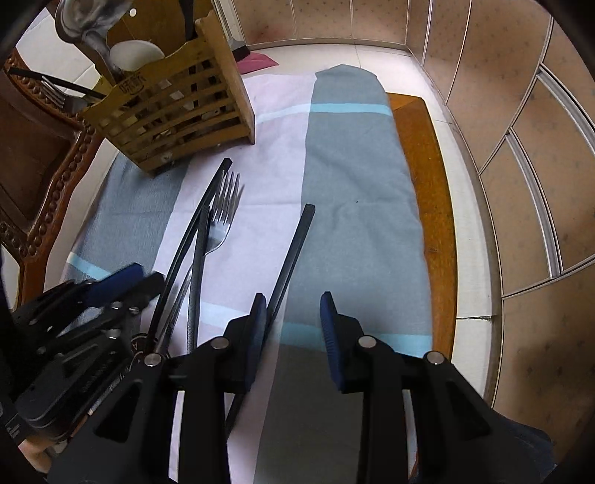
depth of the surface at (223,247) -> 7.0 in
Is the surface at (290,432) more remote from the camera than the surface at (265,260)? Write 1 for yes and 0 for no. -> 0
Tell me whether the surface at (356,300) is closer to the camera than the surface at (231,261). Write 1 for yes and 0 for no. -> 1
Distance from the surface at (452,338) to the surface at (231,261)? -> 6.9 in
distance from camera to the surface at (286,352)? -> 5.3 in
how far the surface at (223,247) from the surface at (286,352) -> 3.7 in
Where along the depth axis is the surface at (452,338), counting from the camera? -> 4.8 in
